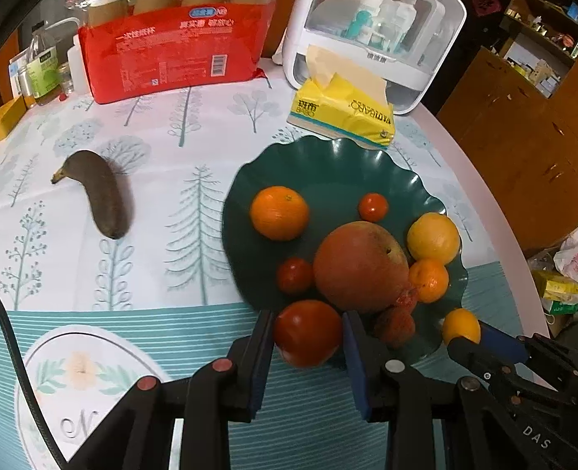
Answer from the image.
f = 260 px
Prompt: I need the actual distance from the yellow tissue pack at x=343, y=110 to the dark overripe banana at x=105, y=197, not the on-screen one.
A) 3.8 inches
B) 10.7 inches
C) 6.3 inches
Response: B

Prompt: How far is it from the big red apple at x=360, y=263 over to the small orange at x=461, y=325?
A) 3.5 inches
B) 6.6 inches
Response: A

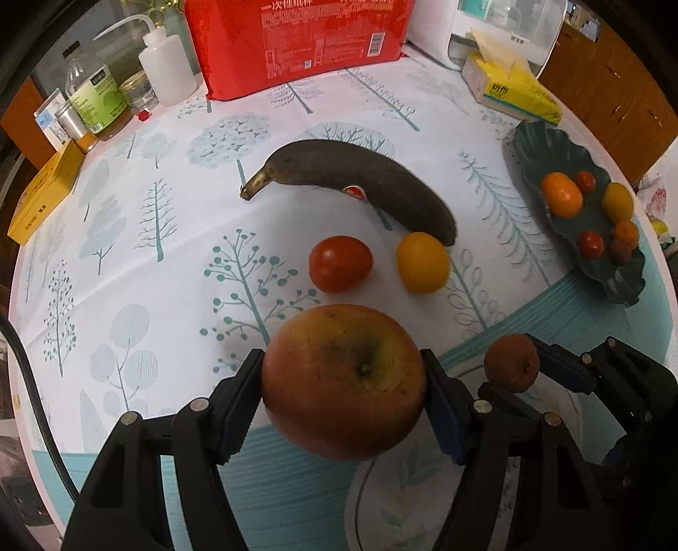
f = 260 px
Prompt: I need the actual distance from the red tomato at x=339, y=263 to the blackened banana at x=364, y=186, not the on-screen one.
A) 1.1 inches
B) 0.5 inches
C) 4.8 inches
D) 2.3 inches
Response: D

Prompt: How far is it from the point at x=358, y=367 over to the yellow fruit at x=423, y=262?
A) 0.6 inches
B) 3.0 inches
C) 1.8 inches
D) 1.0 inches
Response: B

